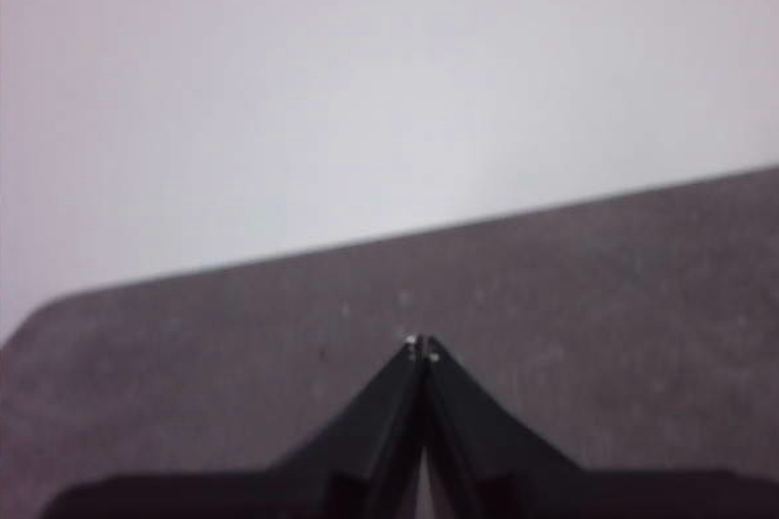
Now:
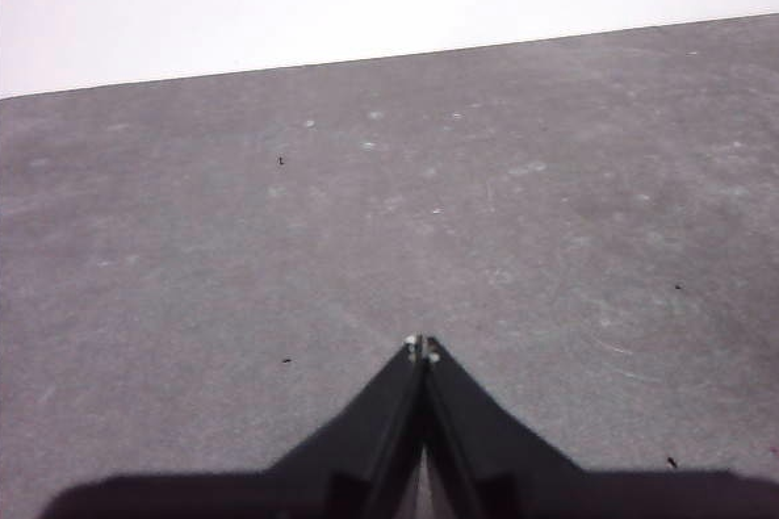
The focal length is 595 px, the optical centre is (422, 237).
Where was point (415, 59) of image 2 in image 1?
[436, 236]
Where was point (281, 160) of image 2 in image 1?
[322, 359]
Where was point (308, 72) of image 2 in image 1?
[340, 256]
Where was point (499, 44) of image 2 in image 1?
[512, 214]
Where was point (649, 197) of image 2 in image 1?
[663, 390]
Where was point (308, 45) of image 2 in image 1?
[339, 230]
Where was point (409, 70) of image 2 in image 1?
[431, 248]
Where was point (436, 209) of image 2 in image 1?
hidden
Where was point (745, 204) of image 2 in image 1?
[753, 394]
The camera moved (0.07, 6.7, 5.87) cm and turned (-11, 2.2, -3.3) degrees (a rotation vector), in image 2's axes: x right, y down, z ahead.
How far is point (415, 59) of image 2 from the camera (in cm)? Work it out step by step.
Match in image 1: (436, 236)
Lens distortion: small
Corrected for the turn = (436, 236) rotated by (11, -2.2, 3.3) degrees = (417, 121)
Disparity in y = 121 - 59 = 62 px
Pixels from centre = 121 - 237 = -116 px
Depth = (focal length * move down - pixels from centre * move ahead) / disparity = (595 * 6.7 - (-116) * 5.87) / 62 = (3986.5 - (-680.92)) / 62 = 4667.42 / 62 = 75.3 cm
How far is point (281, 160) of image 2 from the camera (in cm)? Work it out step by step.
Match in image 1: (322, 359)
Lens distortion: small
Corrected for the turn = (322, 359) rotated by (11, -2.2, 3.3) degrees = (297, 237)
Disparity in y = 237 - 160 = 77 px
Pixels from centre = 237 - 237 = 0 px
Depth = (focal length * move down - pixels from centre * move ahead) / disparity = (595 * 6.7 - 0 * 5.87) / 77 = (3986.5 - 0) / 77 = 3986.5 / 77 = 51.8 cm
